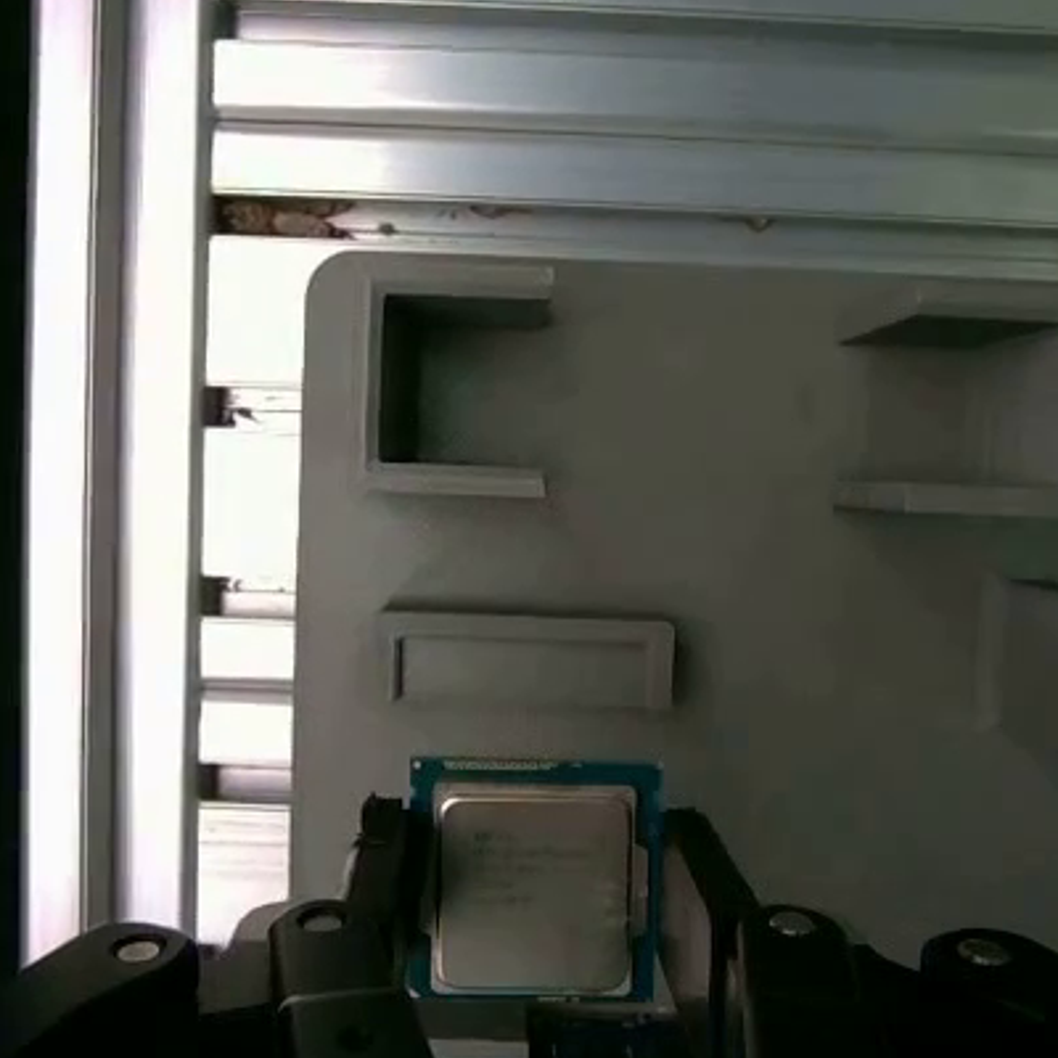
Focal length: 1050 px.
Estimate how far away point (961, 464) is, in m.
0.212
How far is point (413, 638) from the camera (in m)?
0.206
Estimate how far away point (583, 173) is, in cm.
21.8
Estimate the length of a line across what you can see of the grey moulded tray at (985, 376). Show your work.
Physical span ≈ 3.9 cm
Opposite edges: (966, 514), (974, 284)
Span in the image = √((974 − 966)² + (514 − 284)²) = 230 px
